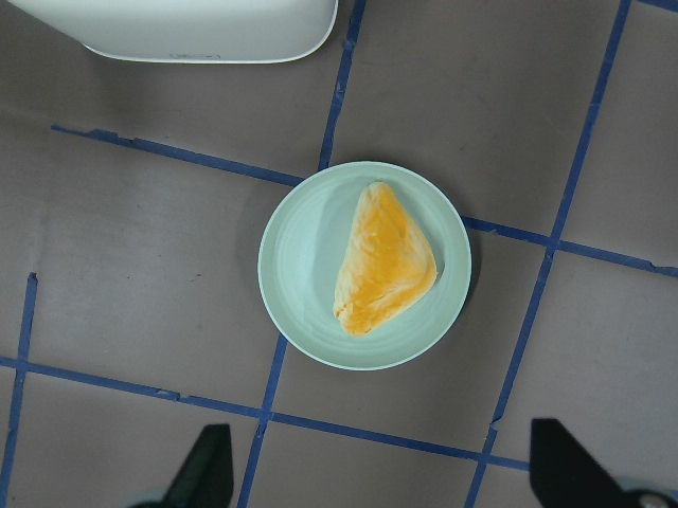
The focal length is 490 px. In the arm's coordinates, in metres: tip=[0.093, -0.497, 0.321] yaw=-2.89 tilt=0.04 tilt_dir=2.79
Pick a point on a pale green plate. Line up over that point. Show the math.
Pale green plate: pixel (298, 264)
Where the gripper would land: (344, 281)
Offset right in the image: about -0.043 m
Offset up in the image: about 0.012 m
Image right, in the arm's axes = (cos(yaw), sin(yaw)) = (cos(-2.89), sin(-2.89)) = (-0.969, -0.249)
Image up, in the arm's axes = (-sin(yaw), cos(yaw)) = (0.249, -0.969)
Move = offset right * image right + offset up * image up = -0.043 * (-0.969, -0.249) + 0.012 * (0.249, -0.969) = (0.045, -0.001) m
Target = tip + move = (0.093, -0.497) + (0.045, -0.001) = (0.138, -0.498) m
Distance to move = sqrt(0.045^2 + (-0.001)^2) = 0.045 m
Lined up to begin with (within 0.02 m)? 0.045 >= 0.02, so no
